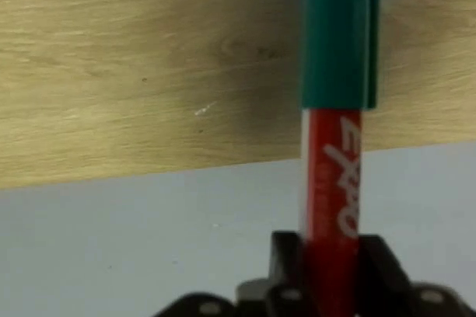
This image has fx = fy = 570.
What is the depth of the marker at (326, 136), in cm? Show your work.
Actual span ≈ 1.6 cm
Edge pixels: (302, 136), (361, 138)
Span in the image = √((361 - 302)² + (138 - 136)²) = 59 px
Distance from the camera = focal length × actual span / span in the image = 570 × 1.6 / 59 = 15.5 cm
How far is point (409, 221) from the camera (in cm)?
73.9
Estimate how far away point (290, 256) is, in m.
0.15
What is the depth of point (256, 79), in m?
0.33
